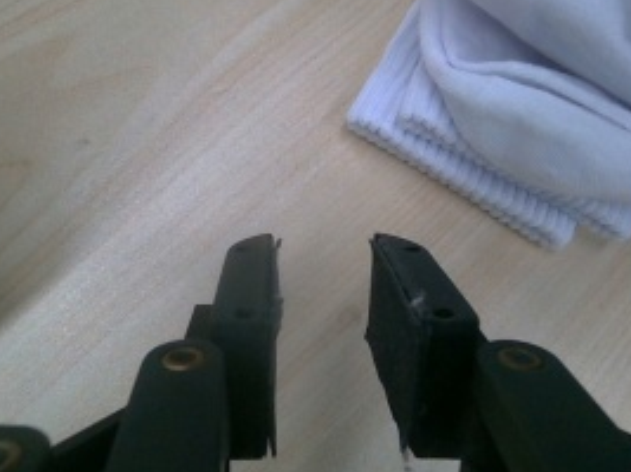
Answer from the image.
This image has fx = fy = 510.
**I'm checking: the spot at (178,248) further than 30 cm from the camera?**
no

